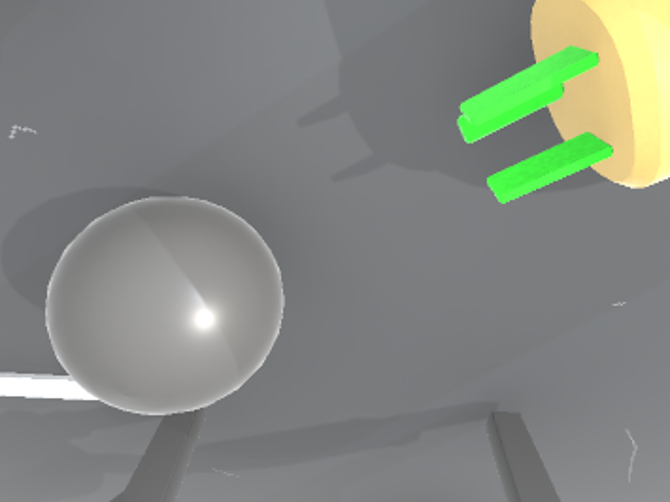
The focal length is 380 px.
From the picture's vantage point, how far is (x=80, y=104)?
0.073 meters

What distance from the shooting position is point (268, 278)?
0.067 meters

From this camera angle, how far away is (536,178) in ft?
0.174

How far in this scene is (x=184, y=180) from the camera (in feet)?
0.265

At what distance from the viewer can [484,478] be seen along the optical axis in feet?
0.496

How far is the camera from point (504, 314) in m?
0.099

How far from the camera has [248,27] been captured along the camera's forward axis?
65mm
